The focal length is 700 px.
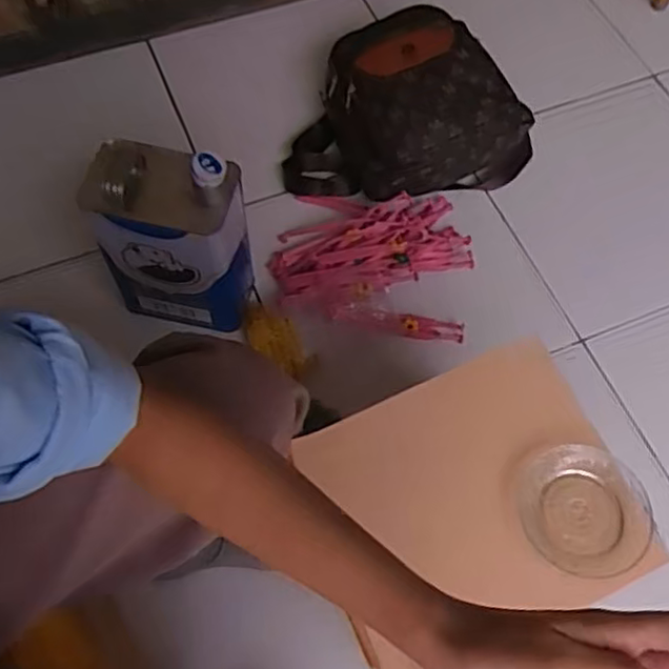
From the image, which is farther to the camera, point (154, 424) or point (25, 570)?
point (25, 570)

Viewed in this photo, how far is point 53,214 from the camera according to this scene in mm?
1312

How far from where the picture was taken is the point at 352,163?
101.2cm

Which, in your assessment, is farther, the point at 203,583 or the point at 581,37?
the point at 581,37

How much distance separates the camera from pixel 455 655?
0.303 meters

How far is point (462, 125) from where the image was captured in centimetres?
94.0

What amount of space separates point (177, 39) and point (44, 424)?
0.980m

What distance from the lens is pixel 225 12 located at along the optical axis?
1.158 metres

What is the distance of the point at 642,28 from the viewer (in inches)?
48.59

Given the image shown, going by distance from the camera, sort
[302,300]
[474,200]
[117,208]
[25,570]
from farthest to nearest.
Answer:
[474,200]
[302,300]
[117,208]
[25,570]

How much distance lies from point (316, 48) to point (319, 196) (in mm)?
378

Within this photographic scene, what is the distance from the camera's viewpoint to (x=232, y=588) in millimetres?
779

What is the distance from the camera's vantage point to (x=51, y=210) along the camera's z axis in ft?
4.284

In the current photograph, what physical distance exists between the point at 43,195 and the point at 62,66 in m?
0.245

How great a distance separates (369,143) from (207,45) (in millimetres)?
382

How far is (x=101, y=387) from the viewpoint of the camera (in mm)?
345

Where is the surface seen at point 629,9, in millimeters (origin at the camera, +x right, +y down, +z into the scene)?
(526, -578, 1238)

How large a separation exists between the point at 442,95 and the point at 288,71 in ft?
1.347

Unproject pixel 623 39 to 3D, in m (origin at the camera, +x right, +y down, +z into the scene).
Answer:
(0.522, -0.534, 1.257)

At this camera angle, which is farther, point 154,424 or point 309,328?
point 309,328

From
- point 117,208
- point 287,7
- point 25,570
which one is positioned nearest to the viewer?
point 25,570

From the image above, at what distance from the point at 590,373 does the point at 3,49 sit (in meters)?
0.973

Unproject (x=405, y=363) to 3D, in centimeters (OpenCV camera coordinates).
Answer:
(9.6, 3.9, 93.7)
